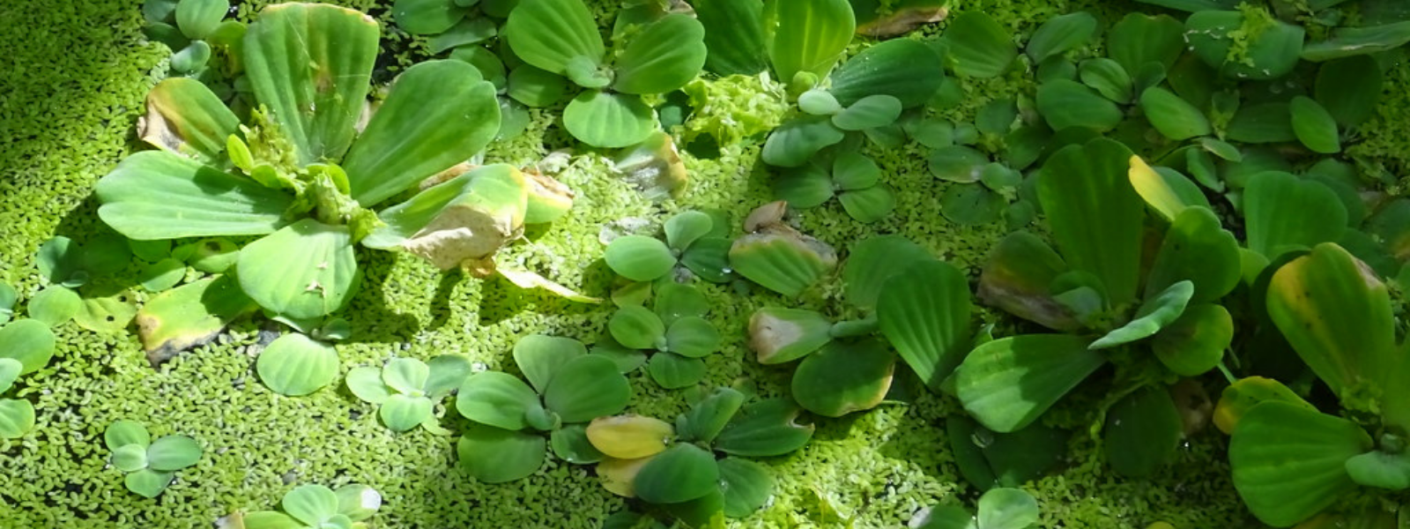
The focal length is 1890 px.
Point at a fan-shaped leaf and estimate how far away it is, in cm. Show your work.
Location: (927, 317)
Edges: (920, 263), (937, 388)
Apparent size = √((937 − 920)² + (388 − 263)²) = 126 px
Real size ≈ 4.0 cm
Distance from the camera = focal length × real size / apparent size = 1890 × 4.0 / 126 = 60.0 cm
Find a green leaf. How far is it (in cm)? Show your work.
Location: (185, 199)
Edges: (95, 190), (288, 208)
Apparent size = √((288 − 95)² + (208 − 190)²) = 194 px
Real size ≈ 6.4 cm
Distance from the camera = focal length × real size / apparent size = 1890 × 6.4 / 194 = 62.4 cm
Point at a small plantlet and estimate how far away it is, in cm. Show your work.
Location: (409, 388)
Edges: (352, 394), (469, 376)
Apparent size = √((469 − 352)² + (394 − 376)²) = 118 px
Real size ≈ 3.7 cm
Distance from the camera = focal length × real size / apparent size = 1890 × 3.7 / 118 = 59.3 cm
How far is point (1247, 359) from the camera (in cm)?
60.2
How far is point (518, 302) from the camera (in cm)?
63.3
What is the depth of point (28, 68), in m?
0.668
